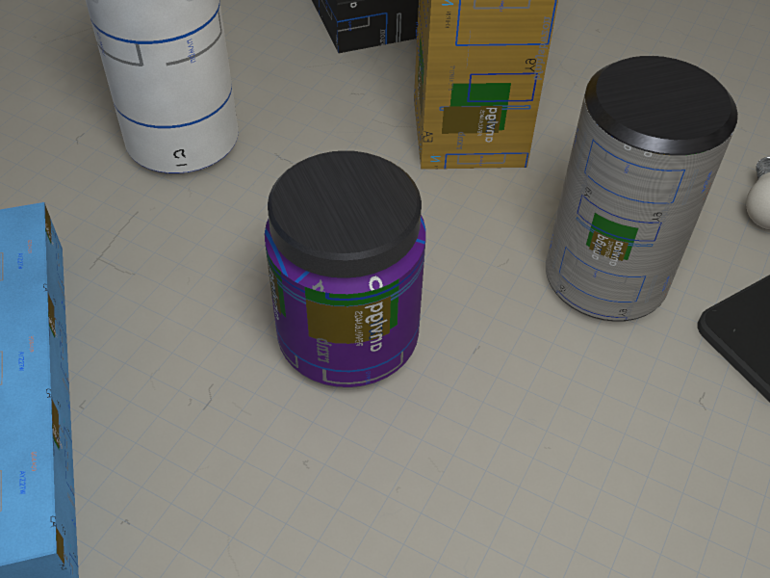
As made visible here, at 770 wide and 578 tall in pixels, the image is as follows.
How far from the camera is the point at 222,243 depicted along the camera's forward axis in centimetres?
49.4

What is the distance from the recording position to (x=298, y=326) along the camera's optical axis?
40.2 centimetres

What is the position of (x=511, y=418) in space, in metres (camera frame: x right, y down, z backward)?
(0.060, 0.062, -0.425)

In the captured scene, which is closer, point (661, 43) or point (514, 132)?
point (514, 132)

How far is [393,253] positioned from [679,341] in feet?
0.575

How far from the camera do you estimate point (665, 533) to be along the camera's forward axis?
39.0 centimetres

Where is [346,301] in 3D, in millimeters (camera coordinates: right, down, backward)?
(-16, 5, -377)

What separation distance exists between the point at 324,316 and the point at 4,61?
35.0 centimetres

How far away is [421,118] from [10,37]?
301mm

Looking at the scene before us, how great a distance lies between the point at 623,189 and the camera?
392 millimetres

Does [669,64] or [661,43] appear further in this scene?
[661,43]

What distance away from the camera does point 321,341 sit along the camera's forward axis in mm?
402

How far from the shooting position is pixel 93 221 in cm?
50.4

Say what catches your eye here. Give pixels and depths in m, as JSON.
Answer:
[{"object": "jar", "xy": [346, 266], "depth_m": 0.365}]

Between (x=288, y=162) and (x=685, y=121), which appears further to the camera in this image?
(x=288, y=162)

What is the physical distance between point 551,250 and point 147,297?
0.698 feet

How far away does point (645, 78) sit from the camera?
39.6 cm

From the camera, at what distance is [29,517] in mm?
350
